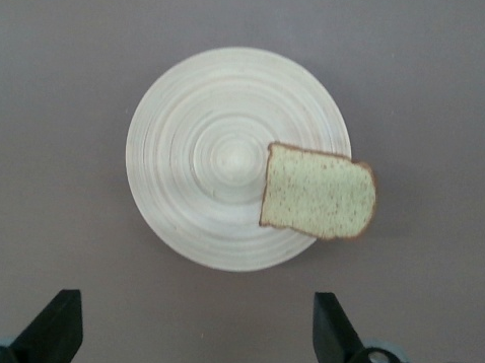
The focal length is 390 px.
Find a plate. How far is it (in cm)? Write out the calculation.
Location: (202, 158)
Edge pixels: (189, 260), (275, 54)
Size in pixels = √((275 - 189)² + (260 - 54)²) = 223 px
True size ≈ 30.6 cm
Depth = focal length · true size / size in pixels = 390 · 30.6 / 223 = 53.5 cm
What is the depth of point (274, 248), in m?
0.54
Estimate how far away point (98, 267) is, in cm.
60.5
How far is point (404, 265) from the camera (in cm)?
55.1
